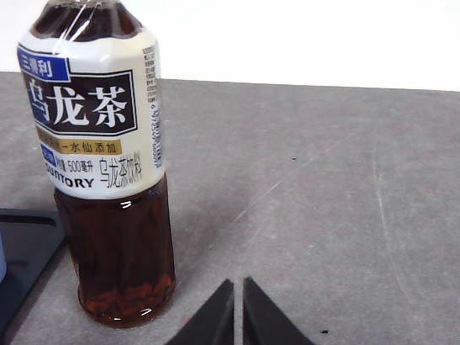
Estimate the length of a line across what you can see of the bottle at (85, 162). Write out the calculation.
Physical size ≈ 5.8 cm
Endpoints: (44, 166), (161, 157)
Size in the image = √((161 - 44)² + (166 - 157)²) = 117 px
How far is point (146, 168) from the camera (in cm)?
19.5
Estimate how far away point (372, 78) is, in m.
0.677
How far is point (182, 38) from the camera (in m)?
0.648
